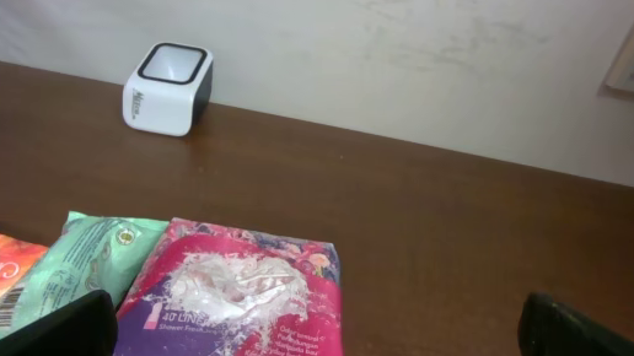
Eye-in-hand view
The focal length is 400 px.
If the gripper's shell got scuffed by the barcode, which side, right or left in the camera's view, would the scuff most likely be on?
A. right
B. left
B. left
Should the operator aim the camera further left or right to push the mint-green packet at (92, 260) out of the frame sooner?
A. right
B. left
A. right
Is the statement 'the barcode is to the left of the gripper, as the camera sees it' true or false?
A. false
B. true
B. true
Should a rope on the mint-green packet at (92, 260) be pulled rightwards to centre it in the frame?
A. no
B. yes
B. yes
